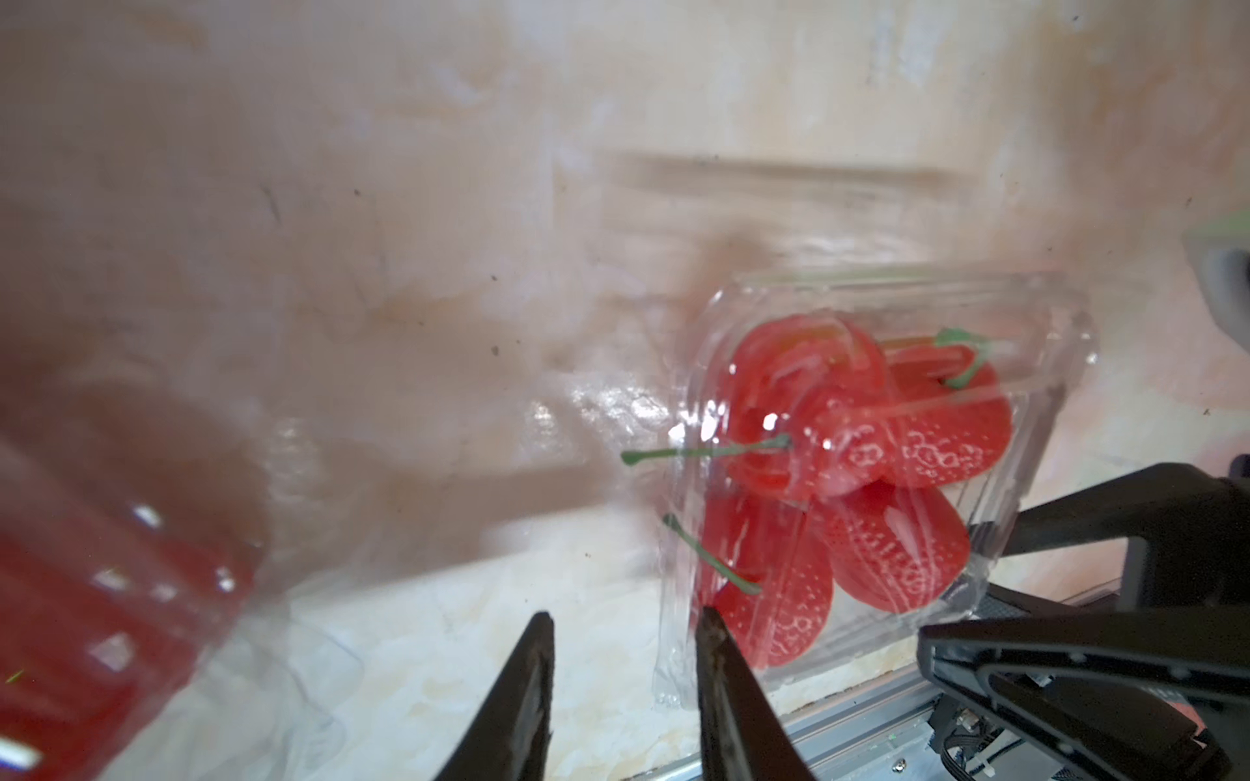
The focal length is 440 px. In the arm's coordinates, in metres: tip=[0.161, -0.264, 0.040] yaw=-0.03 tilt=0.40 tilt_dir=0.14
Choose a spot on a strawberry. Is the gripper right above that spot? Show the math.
Strawberry: pixel (892, 530)
Where the gripper would land: (580, 546)
Error right in the picture: about 0.070 m
Error up in the picture: about 0.010 m
Picture right, in the arm's axes = (cos(yaw), sin(yaw)) = (cos(-0.03), sin(-0.03)) = (1.000, -0.030)
Picture up, in the arm's axes = (-sin(yaw), cos(yaw)) = (0.030, 1.000)
Move = error right * picture right + error up * picture up = 0.070 * (1.000, -0.030) + 0.010 * (0.030, 1.000) = (0.070, 0.008) m
Target = tip + move = (0.161, -0.264) + (0.070, 0.008) = (0.231, -0.256) m
Length of the move = sqrt(0.070^2 + 0.008^2) = 0.070 m
Lined up (within 0.02 m)? 0.070 >= 0.02, so no
